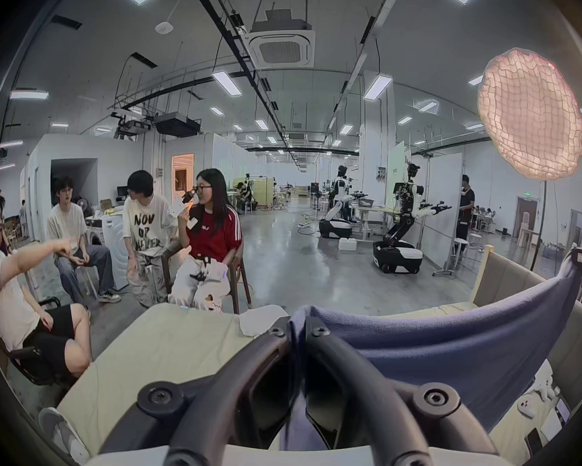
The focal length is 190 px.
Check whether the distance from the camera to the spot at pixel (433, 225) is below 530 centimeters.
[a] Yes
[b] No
a
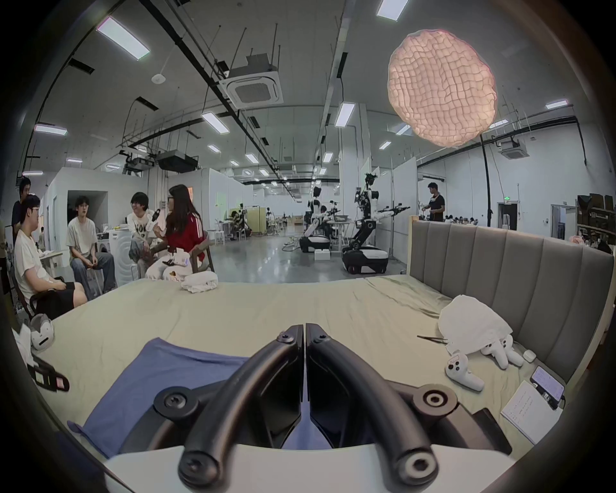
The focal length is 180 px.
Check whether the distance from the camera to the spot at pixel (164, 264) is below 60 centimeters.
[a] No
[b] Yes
a
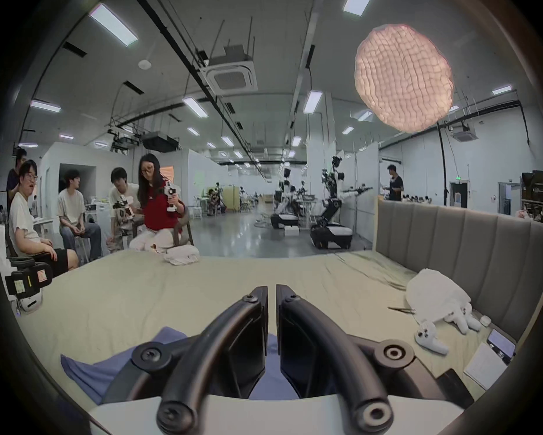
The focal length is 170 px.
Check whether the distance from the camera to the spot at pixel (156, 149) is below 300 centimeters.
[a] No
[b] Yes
a
